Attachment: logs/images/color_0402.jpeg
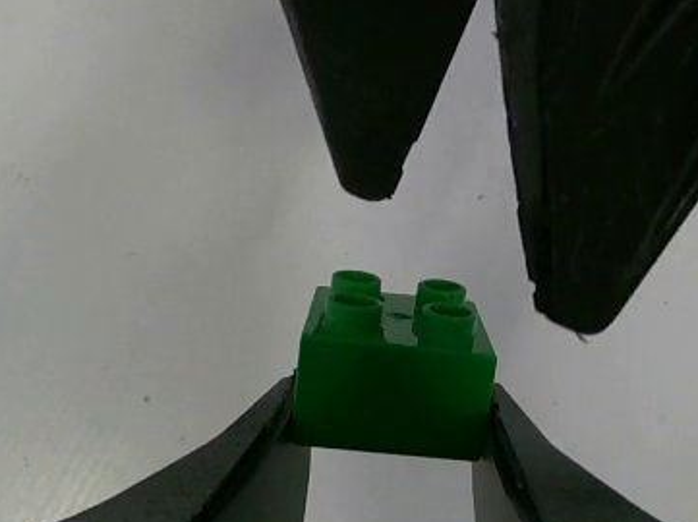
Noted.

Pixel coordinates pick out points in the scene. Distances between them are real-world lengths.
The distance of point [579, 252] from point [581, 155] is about 14 mm.
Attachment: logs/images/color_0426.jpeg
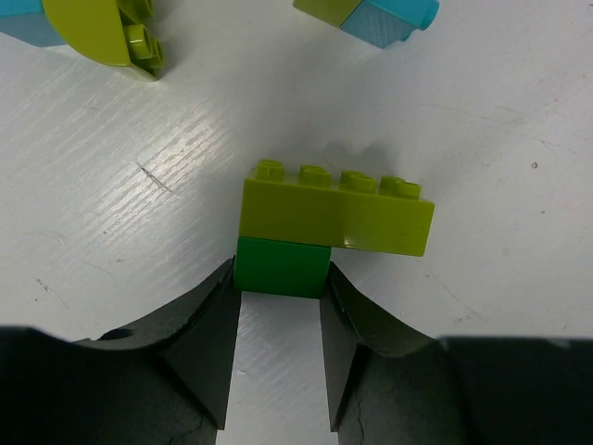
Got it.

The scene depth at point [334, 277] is 122 mm.
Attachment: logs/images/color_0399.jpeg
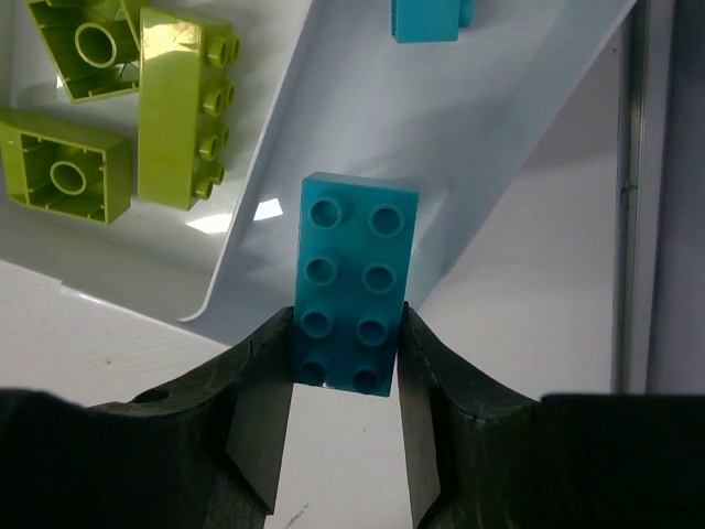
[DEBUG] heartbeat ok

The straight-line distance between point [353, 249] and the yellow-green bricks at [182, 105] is 76 mm.
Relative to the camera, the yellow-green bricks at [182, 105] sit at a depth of 140 mm.
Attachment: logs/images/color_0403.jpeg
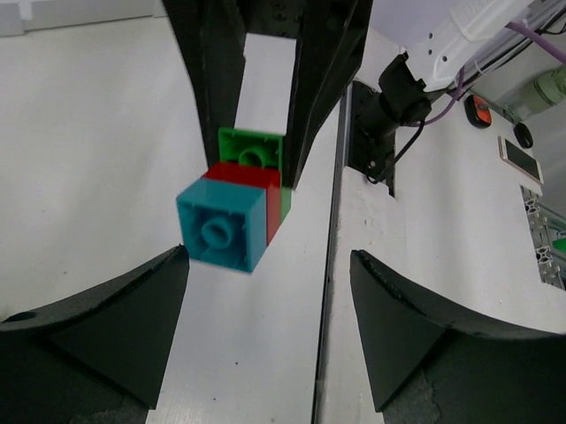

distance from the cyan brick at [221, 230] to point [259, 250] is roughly 18 mm
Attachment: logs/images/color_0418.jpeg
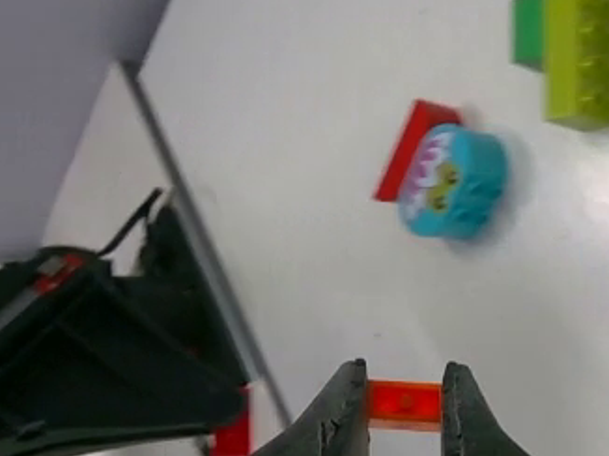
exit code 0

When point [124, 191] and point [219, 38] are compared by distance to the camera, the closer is point [219, 38].
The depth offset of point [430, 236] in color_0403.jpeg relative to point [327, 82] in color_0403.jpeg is 462 mm.
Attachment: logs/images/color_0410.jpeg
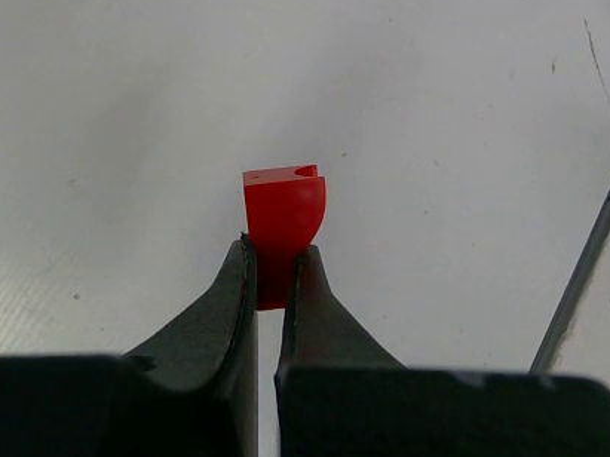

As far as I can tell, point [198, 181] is 349 mm from the camera.
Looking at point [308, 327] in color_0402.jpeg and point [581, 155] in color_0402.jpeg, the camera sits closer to point [581, 155] in color_0402.jpeg.
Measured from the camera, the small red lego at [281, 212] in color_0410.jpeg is 135 mm away.
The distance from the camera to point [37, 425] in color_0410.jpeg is 32 mm.
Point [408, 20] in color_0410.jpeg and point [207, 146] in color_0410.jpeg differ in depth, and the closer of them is point [207, 146] in color_0410.jpeg.
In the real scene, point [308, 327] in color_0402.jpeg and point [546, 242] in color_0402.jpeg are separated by 43 mm, point to point.
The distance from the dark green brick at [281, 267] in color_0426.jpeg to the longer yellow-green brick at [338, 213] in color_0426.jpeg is 27 mm.
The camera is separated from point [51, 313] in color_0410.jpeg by 318 mm.
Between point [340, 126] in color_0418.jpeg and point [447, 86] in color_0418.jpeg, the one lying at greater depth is point [340, 126] in color_0418.jpeg.
